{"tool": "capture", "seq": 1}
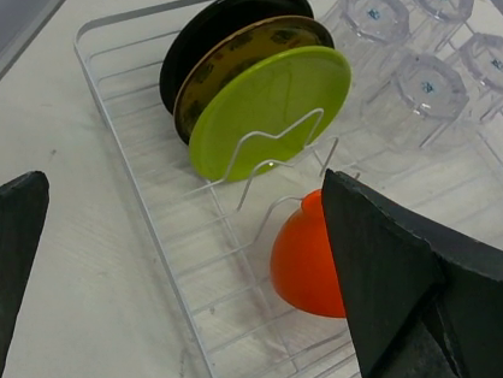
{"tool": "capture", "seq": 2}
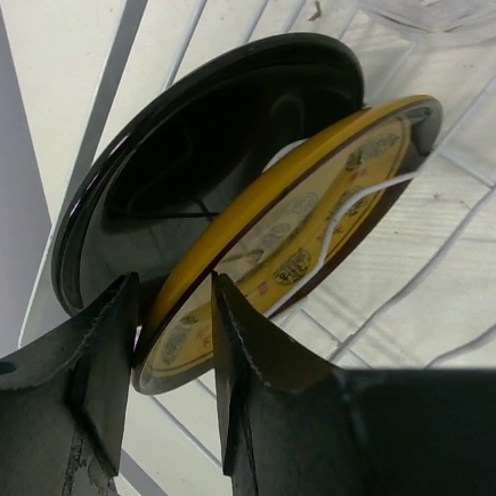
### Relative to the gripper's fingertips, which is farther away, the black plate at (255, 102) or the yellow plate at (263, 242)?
The black plate.

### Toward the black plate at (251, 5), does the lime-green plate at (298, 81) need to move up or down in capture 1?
Up.

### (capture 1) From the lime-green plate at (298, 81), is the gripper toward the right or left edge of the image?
Left.

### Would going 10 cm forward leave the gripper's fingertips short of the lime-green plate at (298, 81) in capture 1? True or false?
True.

